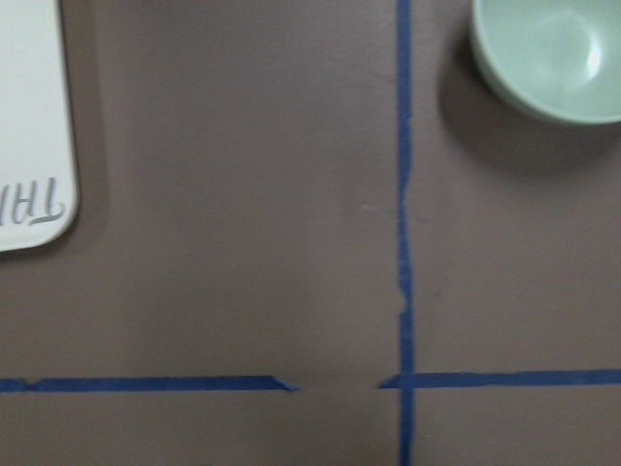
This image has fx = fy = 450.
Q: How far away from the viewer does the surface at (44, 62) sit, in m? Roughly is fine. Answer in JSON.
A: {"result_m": 0.32}
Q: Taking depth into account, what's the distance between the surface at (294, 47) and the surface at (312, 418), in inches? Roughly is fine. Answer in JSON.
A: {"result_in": 10}
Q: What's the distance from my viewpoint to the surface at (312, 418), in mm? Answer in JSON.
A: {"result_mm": 303}
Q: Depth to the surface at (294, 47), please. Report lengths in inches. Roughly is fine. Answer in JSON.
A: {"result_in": 12}
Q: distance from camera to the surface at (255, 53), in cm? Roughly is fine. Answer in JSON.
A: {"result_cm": 31}
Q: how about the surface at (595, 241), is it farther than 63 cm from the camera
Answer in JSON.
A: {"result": false}
